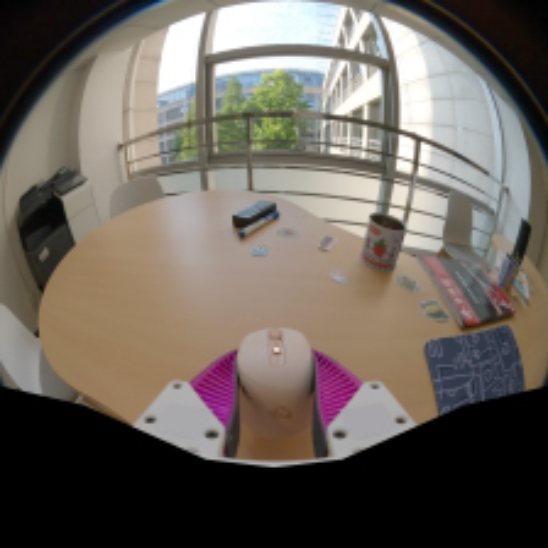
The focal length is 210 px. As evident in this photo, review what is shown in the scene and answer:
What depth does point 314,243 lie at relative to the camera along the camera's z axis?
1.428ft

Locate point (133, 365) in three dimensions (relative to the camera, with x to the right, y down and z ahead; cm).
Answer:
(-17.4, 11.4, 20.2)

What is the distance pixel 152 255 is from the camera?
404mm

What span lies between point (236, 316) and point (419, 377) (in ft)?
0.82

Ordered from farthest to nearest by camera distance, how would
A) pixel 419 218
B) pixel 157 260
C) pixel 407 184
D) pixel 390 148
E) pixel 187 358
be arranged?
pixel 419 218
pixel 407 184
pixel 390 148
pixel 157 260
pixel 187 358

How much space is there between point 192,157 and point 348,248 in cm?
176.0

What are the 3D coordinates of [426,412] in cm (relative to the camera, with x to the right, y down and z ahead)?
(17.0, 15.5, 14.8)

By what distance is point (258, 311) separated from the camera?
0.28 meters

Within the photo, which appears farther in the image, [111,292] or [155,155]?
[155,155]

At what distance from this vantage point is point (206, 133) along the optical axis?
4.713 feet

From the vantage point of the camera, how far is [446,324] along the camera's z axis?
24.7 centimetres

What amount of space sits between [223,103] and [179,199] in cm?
121.4

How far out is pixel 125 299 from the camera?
0.29m

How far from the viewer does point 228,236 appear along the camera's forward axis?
46.3 cm

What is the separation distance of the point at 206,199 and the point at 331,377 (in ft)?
2.37

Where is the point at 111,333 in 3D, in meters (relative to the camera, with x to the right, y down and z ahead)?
(-0.240, 0.089, 0.235)

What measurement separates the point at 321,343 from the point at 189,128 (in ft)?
6.33

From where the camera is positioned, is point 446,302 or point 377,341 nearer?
point 377,341

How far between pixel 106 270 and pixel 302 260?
424 mm

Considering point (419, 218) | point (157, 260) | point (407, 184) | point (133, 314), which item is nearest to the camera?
point (133, 314)

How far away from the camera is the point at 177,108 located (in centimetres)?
131.1

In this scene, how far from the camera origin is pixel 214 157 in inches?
62.34

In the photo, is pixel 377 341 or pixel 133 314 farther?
pixel 133 314
